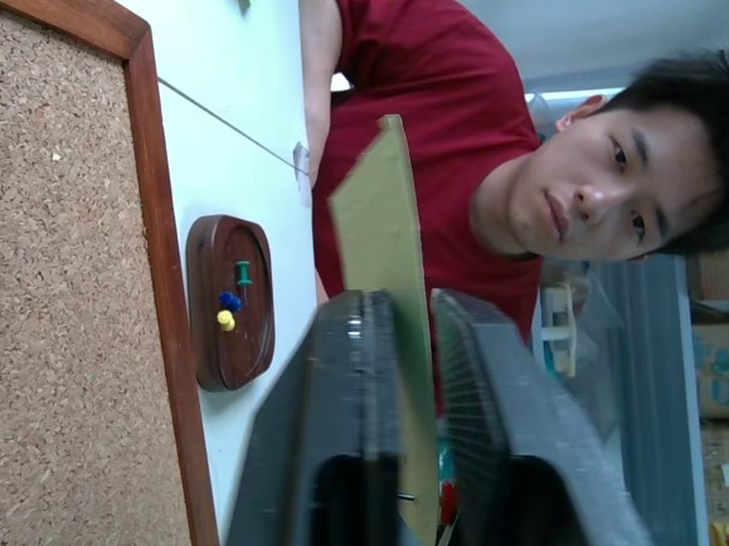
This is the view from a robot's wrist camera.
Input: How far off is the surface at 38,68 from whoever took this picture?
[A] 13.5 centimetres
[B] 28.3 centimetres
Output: [A] 13.5 centimetres
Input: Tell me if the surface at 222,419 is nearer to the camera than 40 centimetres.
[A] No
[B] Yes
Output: [B] Yes
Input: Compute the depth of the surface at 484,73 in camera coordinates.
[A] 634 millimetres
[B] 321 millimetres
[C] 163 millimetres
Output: [A] 634 millimetres
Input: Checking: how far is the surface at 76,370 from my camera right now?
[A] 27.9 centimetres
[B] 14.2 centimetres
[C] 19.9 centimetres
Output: [B] 14.2 centimetres
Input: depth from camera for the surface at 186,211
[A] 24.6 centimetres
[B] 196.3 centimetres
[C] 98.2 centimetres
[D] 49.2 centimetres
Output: [A] 24.6 centimetres
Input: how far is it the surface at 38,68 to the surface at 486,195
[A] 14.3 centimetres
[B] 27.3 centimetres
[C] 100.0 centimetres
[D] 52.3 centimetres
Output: [D] 52.3 centimetres
